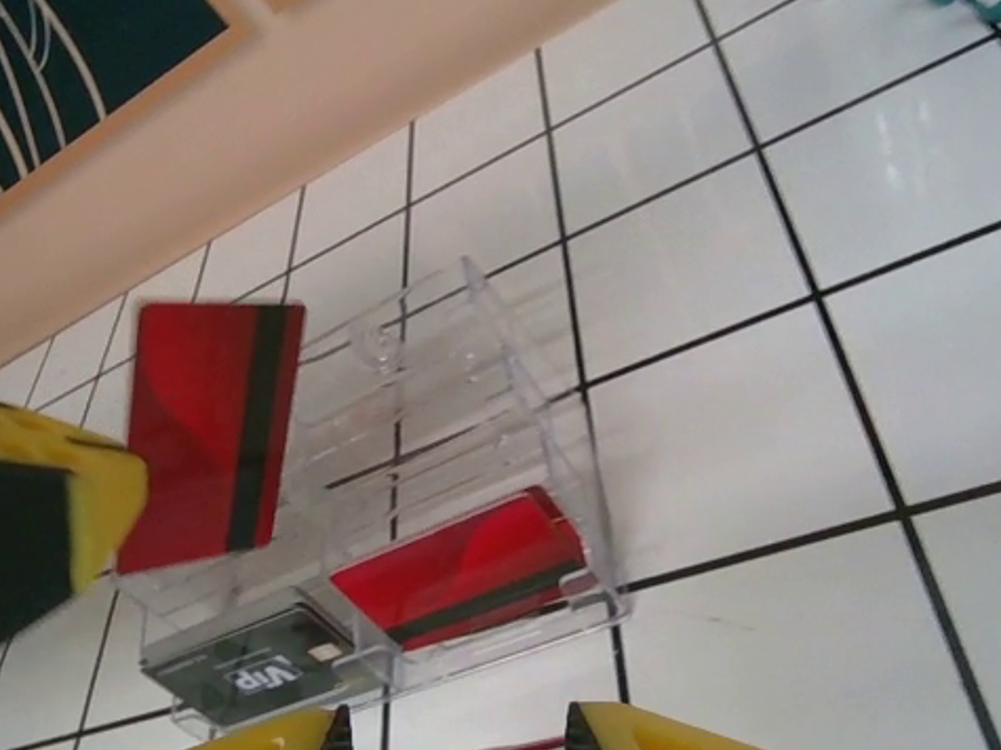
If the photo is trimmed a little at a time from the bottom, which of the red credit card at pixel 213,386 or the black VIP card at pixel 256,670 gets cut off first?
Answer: The black VIP card.
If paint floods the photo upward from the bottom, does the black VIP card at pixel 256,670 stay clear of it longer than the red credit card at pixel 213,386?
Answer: No.
